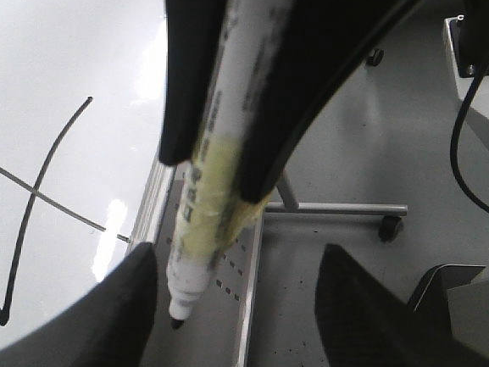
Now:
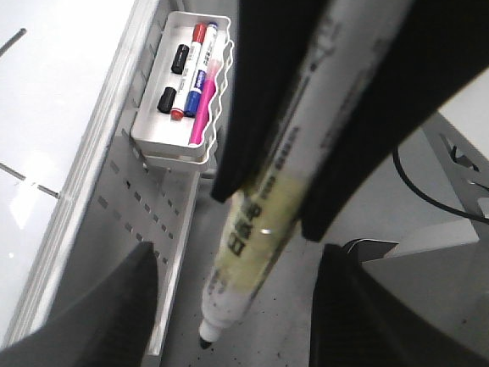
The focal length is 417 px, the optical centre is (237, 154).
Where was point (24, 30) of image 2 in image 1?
[90, 98]
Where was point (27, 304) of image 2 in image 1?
hidden
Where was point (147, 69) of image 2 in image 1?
hidden
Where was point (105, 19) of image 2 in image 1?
[159, 77]
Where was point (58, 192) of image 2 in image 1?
[129, 237]
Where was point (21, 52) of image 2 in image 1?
[90, 117]
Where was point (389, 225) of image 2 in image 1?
[474, 246]
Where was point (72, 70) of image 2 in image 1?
[133, 127]
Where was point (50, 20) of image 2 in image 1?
[112, 86]
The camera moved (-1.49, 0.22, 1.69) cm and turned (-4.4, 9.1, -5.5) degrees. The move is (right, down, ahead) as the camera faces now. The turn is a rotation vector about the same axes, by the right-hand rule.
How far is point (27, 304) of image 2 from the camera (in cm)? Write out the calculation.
In image 1: hidden, so can't triangulate
Depth by eye ≈ 25.4 cm
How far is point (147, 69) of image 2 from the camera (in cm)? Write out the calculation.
In image 1: hidden, so can't triangulate
Depth by eye ≈ 51.7 cm
